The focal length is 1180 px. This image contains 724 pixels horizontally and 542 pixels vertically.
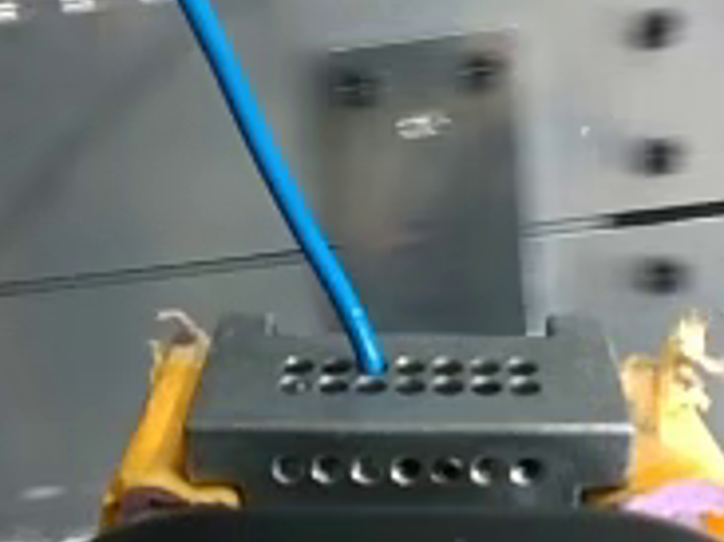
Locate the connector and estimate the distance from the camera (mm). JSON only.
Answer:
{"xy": [401, 365], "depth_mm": 124}

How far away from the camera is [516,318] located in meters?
0.30

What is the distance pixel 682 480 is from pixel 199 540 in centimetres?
5.4

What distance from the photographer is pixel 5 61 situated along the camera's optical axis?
309 millimetres

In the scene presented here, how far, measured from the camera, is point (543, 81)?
295 millimetres

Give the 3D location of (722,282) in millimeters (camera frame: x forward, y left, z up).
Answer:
(297, -91, -3)

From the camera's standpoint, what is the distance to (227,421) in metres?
0.12

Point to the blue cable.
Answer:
(247, 108)

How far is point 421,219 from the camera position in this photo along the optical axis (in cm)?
29.9

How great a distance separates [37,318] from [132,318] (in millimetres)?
25

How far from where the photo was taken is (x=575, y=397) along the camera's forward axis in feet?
0.38

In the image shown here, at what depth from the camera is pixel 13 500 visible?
0.32 meters

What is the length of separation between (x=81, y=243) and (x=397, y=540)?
0.24 meters

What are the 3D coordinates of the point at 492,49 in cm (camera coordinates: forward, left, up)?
(29.2, -3.2, 5.4)

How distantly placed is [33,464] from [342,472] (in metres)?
0.23

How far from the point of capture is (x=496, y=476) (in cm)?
11.7

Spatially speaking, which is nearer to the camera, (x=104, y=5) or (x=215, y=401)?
(x=215, y=401)

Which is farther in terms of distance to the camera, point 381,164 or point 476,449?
point 381,164

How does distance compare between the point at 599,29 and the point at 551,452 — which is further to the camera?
the point at 599,29
